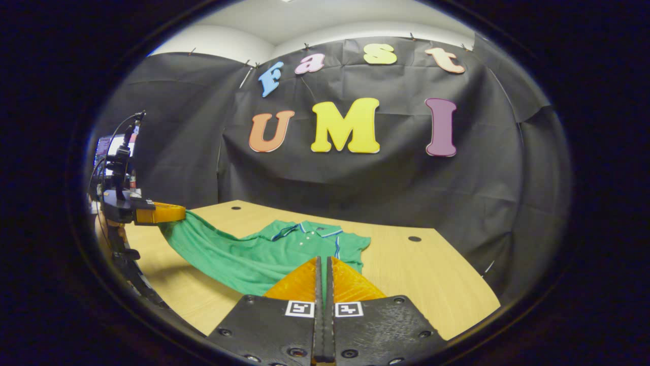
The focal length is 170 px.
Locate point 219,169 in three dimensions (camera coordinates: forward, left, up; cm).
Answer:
(98.2, 77.8, 15.3)

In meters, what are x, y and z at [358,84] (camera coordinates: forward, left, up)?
(0.690, -0.169, 0.627)

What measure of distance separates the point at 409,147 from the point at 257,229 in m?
0.732

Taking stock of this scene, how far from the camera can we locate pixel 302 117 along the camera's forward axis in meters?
0.830

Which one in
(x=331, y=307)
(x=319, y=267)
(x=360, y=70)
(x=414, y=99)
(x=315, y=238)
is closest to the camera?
(x=331, y=307)

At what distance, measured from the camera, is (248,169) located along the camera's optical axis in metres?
0.951

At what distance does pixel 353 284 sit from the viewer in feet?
0.290

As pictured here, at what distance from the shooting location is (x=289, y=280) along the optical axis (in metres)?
0.094

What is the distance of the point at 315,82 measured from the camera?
79.0cm

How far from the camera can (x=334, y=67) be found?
2.399 ft

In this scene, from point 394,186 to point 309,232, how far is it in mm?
423

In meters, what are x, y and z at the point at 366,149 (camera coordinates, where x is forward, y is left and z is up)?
(0.700, -0.180, 0.194)

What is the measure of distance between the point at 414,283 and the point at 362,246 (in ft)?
0.712

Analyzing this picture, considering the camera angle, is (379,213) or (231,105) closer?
(379,213)

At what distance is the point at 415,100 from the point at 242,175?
111.9 cm

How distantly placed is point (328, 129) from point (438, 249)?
76.8cm

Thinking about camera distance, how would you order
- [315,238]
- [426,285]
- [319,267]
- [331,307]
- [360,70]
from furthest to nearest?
[360,70]
[315,238]
[426,285]
[319,267]
[331,307]

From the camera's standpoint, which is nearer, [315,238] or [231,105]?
[315,238]

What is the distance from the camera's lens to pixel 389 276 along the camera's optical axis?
1.062 feet

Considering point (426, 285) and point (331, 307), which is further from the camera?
point (426, 285)

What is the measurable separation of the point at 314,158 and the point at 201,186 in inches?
31.82

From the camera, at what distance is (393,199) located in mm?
687

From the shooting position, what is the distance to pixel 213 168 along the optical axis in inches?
37.24
